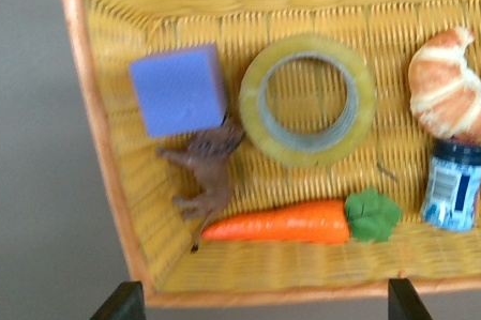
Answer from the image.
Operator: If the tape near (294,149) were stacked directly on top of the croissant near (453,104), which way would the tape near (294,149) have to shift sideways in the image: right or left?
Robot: right
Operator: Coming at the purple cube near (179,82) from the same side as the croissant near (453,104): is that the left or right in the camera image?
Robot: right
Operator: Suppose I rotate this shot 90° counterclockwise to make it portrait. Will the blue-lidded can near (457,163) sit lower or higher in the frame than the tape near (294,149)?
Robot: higher
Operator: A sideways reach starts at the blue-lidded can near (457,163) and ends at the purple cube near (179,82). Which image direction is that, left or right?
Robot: left
